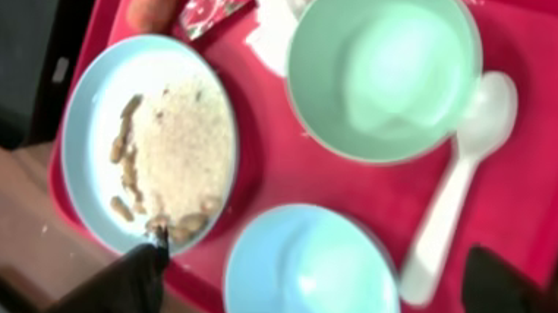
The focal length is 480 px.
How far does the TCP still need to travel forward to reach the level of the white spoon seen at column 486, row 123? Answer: Around 182 mm
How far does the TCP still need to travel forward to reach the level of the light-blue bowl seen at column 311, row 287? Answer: Around 178 mm
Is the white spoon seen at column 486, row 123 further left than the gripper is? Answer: No
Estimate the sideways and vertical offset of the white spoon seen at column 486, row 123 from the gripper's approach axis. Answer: 104 mm right and 64 mm down
